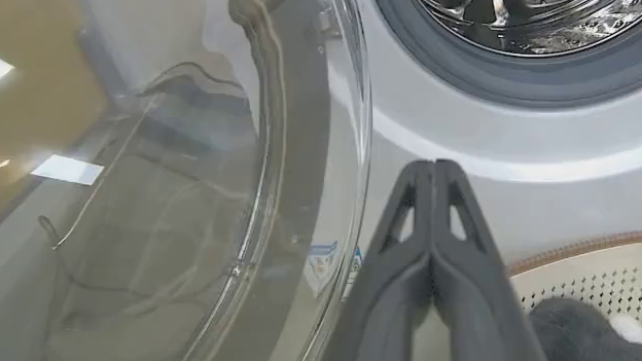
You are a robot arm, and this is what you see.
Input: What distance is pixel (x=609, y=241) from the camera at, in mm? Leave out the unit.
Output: 519
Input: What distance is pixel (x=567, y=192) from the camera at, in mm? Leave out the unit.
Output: 501
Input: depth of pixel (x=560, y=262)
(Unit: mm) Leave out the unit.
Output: 527
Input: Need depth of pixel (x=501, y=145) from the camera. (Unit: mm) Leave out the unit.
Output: 501
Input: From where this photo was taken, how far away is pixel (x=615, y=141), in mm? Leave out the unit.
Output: 464
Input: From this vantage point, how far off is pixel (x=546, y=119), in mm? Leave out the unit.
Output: 470
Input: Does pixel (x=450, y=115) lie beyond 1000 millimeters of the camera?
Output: No
